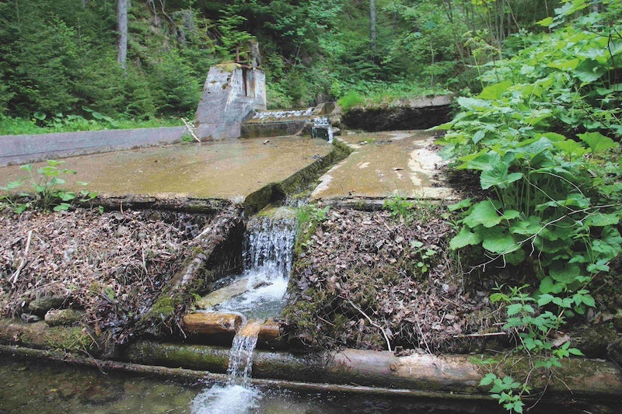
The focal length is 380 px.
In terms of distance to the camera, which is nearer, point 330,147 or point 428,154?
point 428,154

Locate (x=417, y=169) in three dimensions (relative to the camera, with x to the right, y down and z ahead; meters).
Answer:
(1.24, -0.43, 4.45)

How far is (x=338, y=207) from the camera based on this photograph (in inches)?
137

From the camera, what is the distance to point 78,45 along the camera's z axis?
10.3 metres

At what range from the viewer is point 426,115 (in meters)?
9.12

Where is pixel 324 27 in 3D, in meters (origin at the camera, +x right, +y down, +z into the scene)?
(0.60, -7.88, 16.73)

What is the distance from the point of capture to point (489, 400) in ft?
7.16

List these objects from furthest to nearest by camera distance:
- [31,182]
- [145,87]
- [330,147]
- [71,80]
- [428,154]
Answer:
[145,87]
[71,80]
[330,147]
[428,154]
[31,182]

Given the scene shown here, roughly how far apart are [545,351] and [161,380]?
241 cm

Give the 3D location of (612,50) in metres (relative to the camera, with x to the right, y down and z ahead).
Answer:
(2.43, -1.26, 3.08)

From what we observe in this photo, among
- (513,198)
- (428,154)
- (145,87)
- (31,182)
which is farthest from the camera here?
(145,87)

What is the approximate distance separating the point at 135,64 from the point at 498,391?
1382 cm

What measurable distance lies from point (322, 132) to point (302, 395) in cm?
722

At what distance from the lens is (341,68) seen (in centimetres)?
1723

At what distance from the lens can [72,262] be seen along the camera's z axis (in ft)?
10.9

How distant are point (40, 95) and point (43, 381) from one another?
7.51m

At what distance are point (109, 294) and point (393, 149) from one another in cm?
468

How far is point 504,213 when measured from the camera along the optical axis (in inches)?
99.4

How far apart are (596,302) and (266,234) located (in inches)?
101

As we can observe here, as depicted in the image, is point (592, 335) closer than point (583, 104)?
Yes

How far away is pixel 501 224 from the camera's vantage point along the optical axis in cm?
264

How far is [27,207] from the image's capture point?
395 centimetres

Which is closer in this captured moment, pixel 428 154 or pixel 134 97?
pixel 428 154
